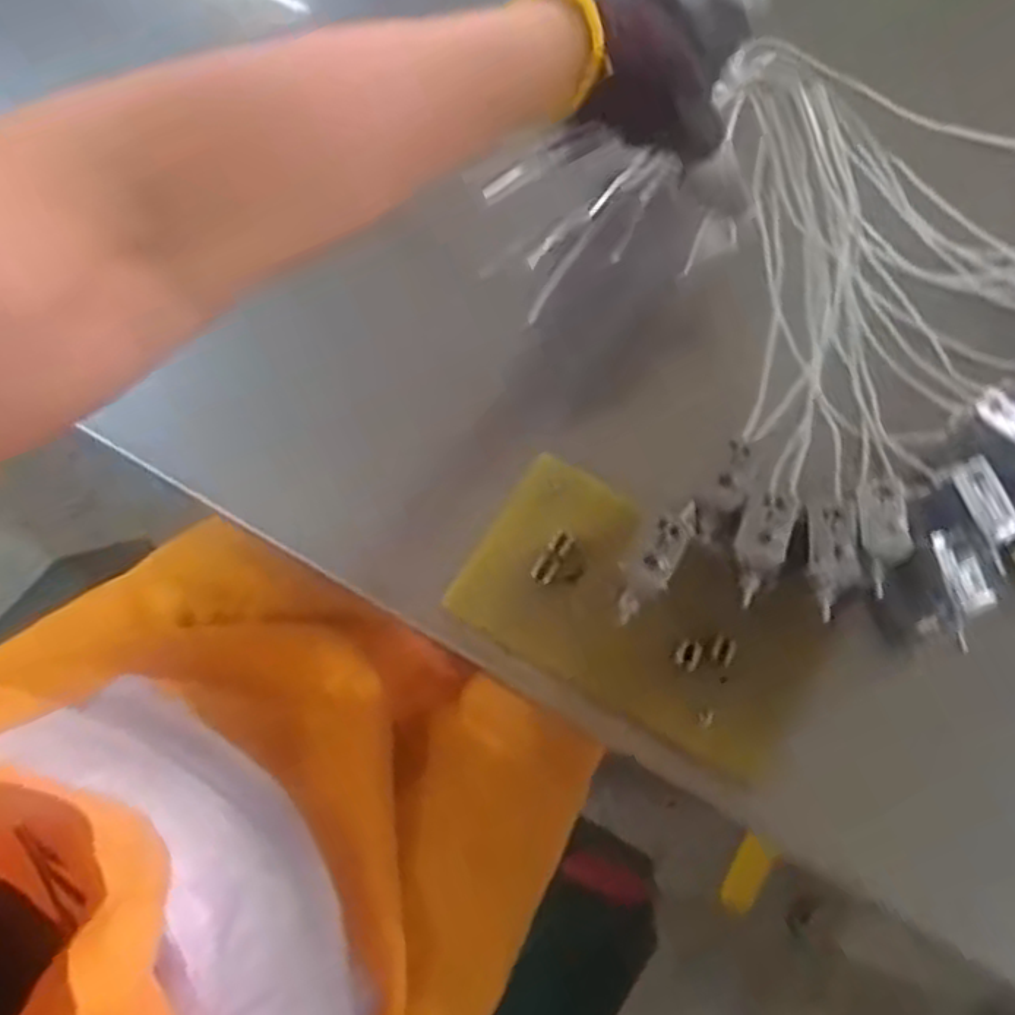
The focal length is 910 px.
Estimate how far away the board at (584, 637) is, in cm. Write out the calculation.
Edges: (486, 530), (801, 708)
Physical size ≈ 18.2 cm
Size in pixels = √((801 - 486)² + (708 - 530)²) = 362 px
Distance from the camera = focal length × physical size / size in pixels = 910 × 18.2 / 362 = 45.8 cm
